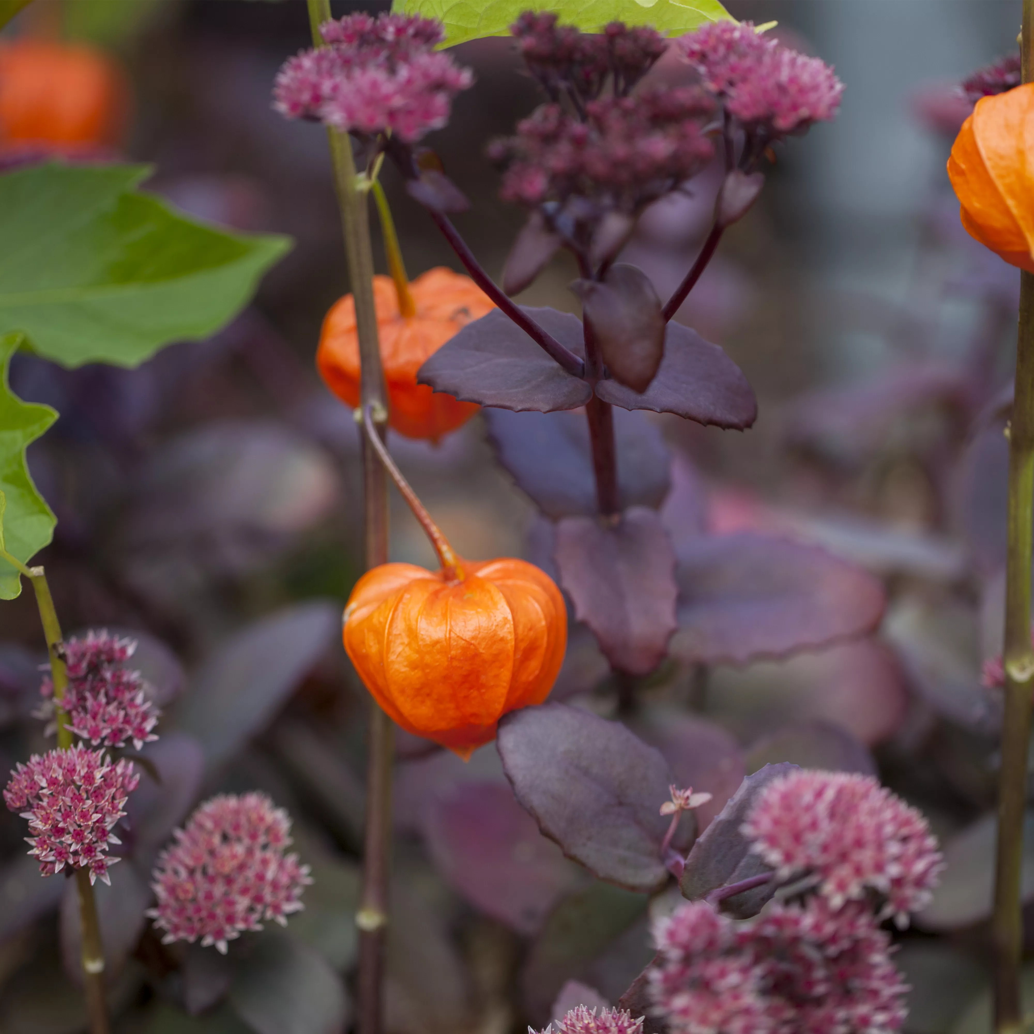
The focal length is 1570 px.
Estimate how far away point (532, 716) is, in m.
0.376
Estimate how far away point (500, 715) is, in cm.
37.6
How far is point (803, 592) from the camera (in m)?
0.472
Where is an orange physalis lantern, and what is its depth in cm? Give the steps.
Location: (455, 635)
Edges: (365, 412), (511, 709)
Apparent size = √((511 − 365)² + (709 − 412)²) = 331 px
True size ≈ 7.8 cm
Depth = focal length × true size / apparent size = 1570 × 7.8 / 331 = 37.0 cm
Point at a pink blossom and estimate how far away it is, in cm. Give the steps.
Location: (846, 839)
Edges: (757, 801), (937, 876)
Apparent size = √((937 − 757)² + (876 − 801)²) = 195 px
True size ≈ 3.9 cm
Depth = focal length × true size / apparent size = 1570 × 3.9 / 195 = 31.4 cm
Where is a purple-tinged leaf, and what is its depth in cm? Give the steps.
Location: (768, 599)
Edges: (679, 601), (884, 599)
Apparent size = √((884 − 679)² + (601 − 599)²) = 205 px
True size ≈ 6.1 cm
Depth = focal length × true size / apparent size = 1570 × 6.1 / 205 = 46.7 cm
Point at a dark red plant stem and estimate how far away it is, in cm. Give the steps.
Location: (505, 300)
Edges: (428, 209), (579, 377)
Apparent size = √((579 − 428)² + (377 − 209)²) = 226 px
True size ≈ 5.2 cm
Depth = focal length × true size / apparent size = 1570 × 5.2 / 226 = 36.1 cm
